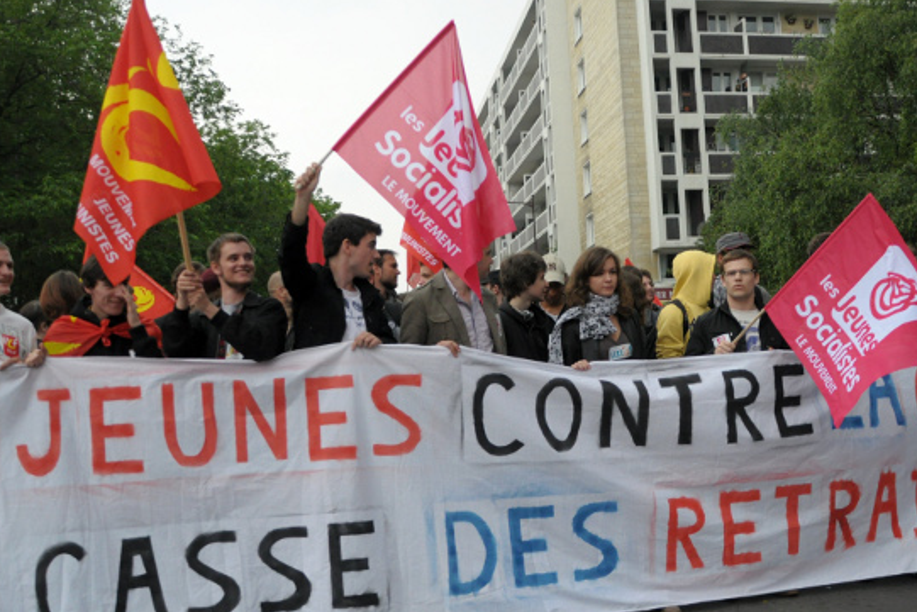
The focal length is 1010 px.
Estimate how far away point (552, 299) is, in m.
6.70
